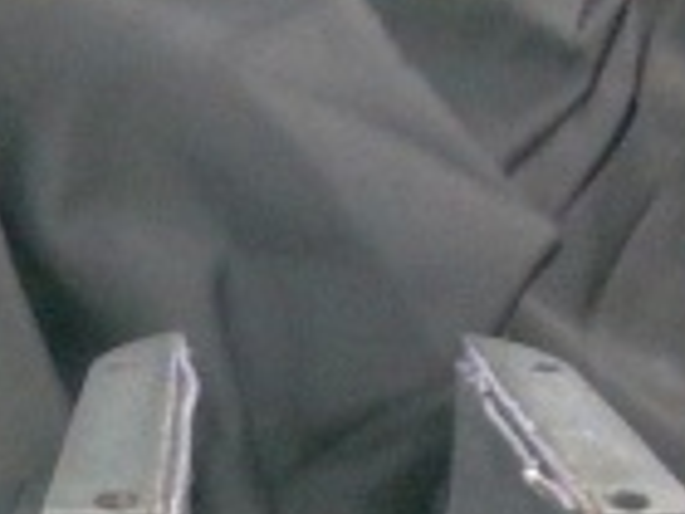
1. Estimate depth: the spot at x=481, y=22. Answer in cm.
about 20.6 centimetres
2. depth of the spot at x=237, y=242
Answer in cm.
about 13.3 centimetres
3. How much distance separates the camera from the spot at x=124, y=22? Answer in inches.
about 5.7 inches
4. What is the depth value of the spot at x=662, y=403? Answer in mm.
about 163 millimetres
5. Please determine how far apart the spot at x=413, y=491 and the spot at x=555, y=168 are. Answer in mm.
about 85 millimetres
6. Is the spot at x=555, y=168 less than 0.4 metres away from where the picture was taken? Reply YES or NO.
YES
